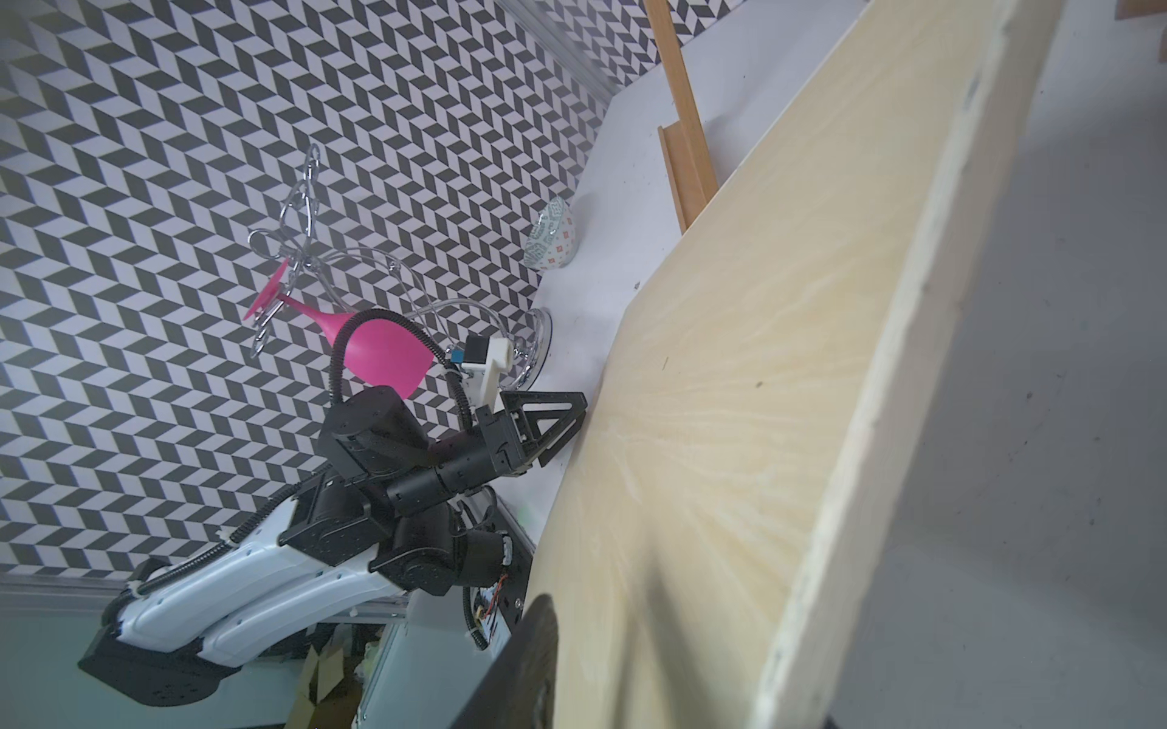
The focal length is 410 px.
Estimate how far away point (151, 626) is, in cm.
34.3
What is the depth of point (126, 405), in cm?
52.1
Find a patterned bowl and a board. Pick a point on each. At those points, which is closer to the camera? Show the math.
Patterned bowl: at (549, 249), depth ≈ 62.5 cm
Board: at (808, 307), depth ≈ 6.7 cm
Depths: 6.7 < 62.5
Closer to the camera: board
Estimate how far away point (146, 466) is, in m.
0.54
